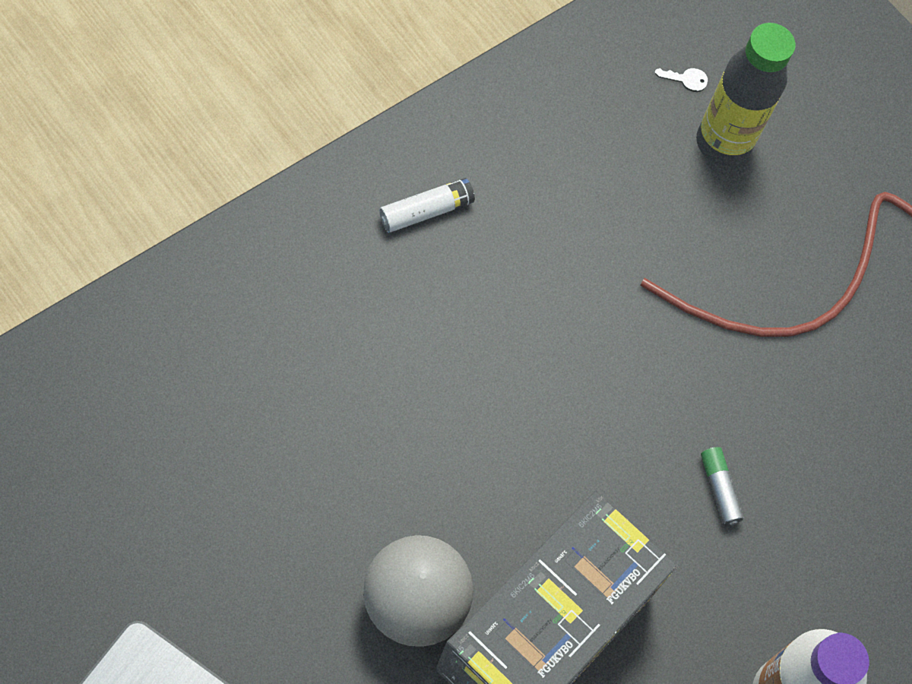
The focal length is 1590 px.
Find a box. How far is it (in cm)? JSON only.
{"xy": [560, 603], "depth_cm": 92.6}
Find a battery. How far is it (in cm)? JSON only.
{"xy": [722, 486], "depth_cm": 103.1}
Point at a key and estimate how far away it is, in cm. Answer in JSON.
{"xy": [686, 78], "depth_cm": 117.2}
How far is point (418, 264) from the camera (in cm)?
109.1
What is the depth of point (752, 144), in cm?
112.8
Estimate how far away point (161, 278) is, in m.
1.067
